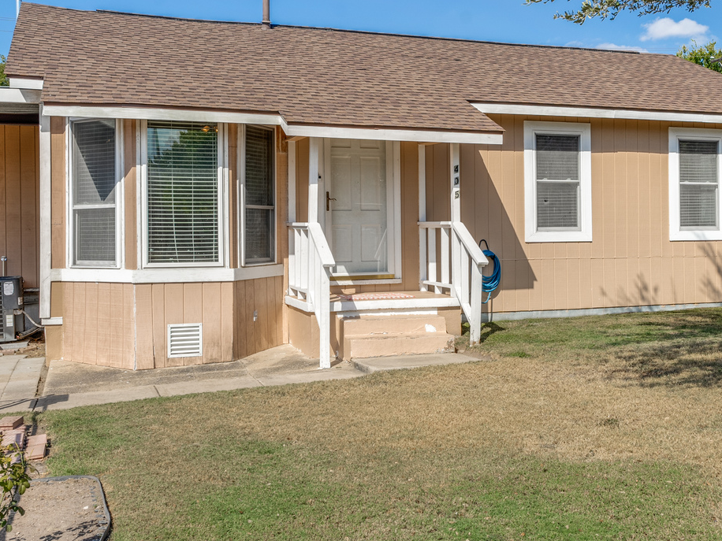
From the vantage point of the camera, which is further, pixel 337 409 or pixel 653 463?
pixel 337 409

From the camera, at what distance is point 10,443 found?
4827mm

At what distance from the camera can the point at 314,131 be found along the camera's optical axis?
24.5 feet

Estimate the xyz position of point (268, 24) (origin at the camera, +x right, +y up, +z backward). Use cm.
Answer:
(-143, 382, -1143)

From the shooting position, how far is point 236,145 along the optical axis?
792 centimetres

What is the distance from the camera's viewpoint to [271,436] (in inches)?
202

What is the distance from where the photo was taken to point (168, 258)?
7.78 metres

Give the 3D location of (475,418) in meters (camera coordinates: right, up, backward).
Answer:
(0.83, -1.06, -5.39)

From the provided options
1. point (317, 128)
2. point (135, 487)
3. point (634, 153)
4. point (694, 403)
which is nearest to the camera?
point (135, 487)

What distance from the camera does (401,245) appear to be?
9304mm

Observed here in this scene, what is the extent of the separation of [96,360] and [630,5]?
6137mm

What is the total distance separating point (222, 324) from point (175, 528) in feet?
14.4

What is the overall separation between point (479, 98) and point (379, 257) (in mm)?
2429

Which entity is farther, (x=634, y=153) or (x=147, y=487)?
(x=634, y=153)

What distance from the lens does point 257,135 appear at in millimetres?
8196

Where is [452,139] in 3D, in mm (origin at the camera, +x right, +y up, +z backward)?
(1012, 1443, -8124)

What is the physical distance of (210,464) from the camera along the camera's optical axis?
4567mm

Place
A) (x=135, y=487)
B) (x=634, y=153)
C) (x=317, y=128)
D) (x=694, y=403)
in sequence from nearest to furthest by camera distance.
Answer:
(x=135, y=487) → (x=694, y=403) → (x=317, y=128) → (x=634, y=153)

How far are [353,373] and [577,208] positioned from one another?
4.71m

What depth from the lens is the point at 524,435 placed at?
4948 millimetres

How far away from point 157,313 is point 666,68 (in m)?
9.41

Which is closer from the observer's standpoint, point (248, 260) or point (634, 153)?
point (248, 260)

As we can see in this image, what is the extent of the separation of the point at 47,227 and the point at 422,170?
428cm
